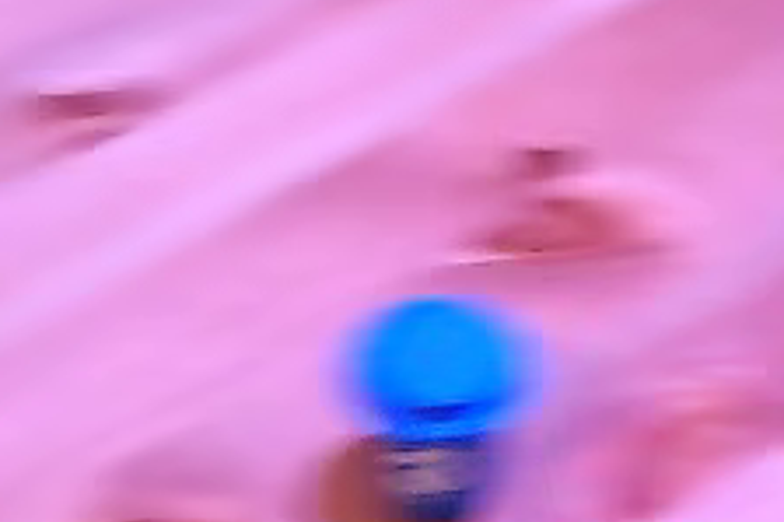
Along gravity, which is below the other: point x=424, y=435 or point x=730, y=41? point x=730, y=41
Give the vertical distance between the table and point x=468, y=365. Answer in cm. 4.2 centimetres
